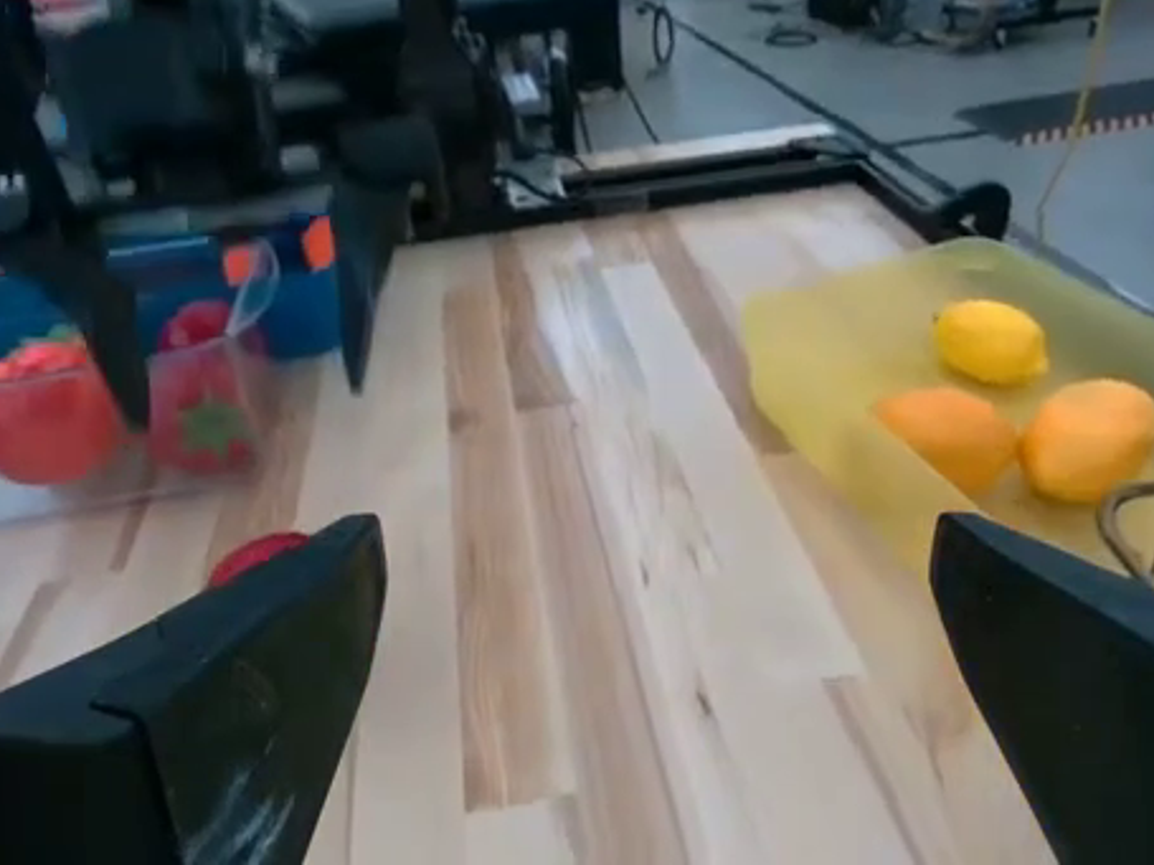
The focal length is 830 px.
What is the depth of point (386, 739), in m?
0.34
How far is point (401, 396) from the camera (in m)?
0.56
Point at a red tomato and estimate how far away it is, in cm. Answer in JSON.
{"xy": [41, 419], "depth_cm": 44.3}
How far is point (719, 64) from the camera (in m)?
4.37
